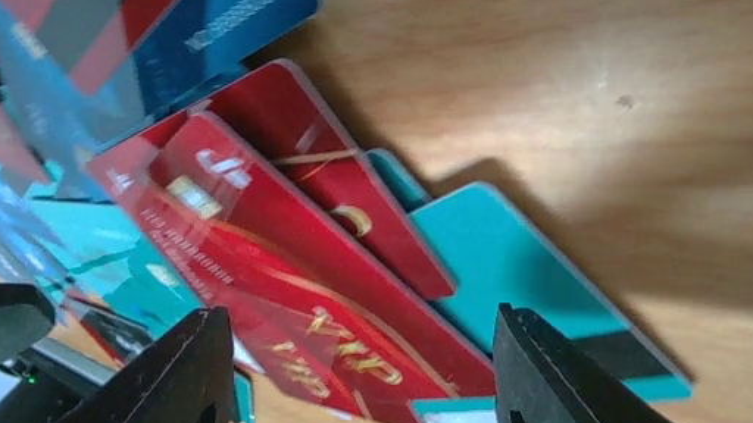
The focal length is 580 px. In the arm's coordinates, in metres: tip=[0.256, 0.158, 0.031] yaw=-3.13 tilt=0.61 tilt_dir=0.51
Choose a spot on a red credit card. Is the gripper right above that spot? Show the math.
Red credit card: pixel (272, 107)
Going straight down, the gripper lands at: (410, 267)
Error right in the image: about -0.027 m
Error up in the image: about 0.028 m
Image right, in the arm's axes = (cos(yaw), sin(yaw)) = (cos(-3.13), sin(-3.13)) = (-1.000, -0.012)
Image up, in the arm's axes = (-sin(yaw), cos(yaw)) = (0.012, -1.000)
Move = error right * image right + error up * image up = -0.027 * (-1.000, -0.012) + 0.028 * (0.012, -1.000) = (0.027, -0.028) m
Goal = tip + move = (0.256, 0.158) + (0.027, -0.028) = (0.283, 0.130) m
Distance to move = sqrt(0.027^2 + (-0.028)^2) = 0.039 m
Lined up (within 0.02 m)? 0.039 >= 0.02, so no
